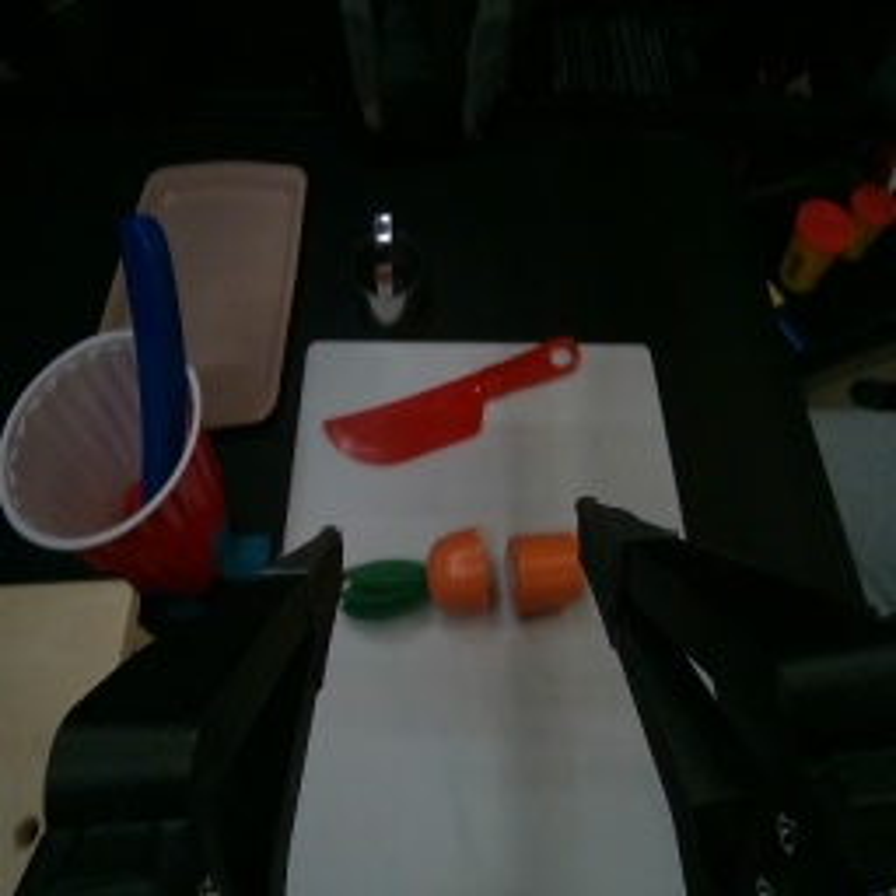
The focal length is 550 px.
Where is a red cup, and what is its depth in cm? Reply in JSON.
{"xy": [99, 449], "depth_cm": 30.6}
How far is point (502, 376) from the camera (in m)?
0.40
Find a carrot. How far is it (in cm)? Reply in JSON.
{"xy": [544, 572], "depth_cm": 30.9}
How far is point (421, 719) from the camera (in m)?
0.31
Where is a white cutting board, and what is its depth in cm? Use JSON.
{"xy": [488, 754], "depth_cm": 30.2}
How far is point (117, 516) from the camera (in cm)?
32.0
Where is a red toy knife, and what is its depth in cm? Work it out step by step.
Position in the image: (449, 397)
Endpoints: (339, 450), (577, 365)
Size in the image = √((577 - 339)² + (450 - 365)²) = 253 px
True size ≈ 17.5 cm
Distance from the camera = focal length · true size / size in the image = 550 · 17.5 / 253 = 38.0 cm
